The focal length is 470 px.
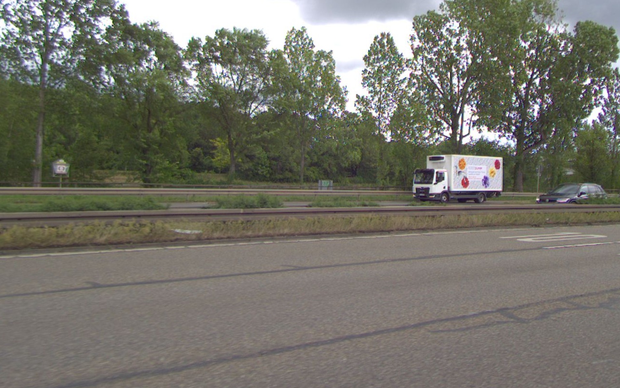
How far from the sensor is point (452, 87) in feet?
167

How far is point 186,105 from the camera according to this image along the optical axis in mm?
33714

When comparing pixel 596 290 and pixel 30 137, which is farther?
pixel 30 137

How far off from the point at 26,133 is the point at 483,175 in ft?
116

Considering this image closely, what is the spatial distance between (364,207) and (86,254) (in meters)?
8.02

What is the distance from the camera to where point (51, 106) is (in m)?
30.4

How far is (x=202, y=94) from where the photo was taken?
111ft

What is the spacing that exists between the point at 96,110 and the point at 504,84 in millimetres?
38266

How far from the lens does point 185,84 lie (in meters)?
35.3

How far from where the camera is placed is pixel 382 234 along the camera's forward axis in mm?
12370

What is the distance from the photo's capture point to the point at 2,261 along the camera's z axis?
7758mm

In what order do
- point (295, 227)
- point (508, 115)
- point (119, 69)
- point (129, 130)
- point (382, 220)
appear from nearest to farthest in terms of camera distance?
point (295, 227)
point (382, 220)
point (119, 69)
point (129, 130)
point (508, 115)

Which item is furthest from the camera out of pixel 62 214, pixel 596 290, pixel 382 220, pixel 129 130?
pixel 129 130

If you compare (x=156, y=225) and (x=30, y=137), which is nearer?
(x=156, y=225)

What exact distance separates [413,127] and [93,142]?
87.3 feet

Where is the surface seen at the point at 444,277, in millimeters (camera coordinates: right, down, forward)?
(2034, 1207, 7112)

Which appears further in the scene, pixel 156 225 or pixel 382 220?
pixel 382 220

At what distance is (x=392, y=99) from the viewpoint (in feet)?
151

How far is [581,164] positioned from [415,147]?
121 feet

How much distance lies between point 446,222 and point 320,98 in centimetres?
2606

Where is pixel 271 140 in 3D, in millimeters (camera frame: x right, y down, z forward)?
(-3379, -4509, 41755)

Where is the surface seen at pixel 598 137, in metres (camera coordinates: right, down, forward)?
(41.37, -7.83, 66.54)

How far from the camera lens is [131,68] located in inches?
1340
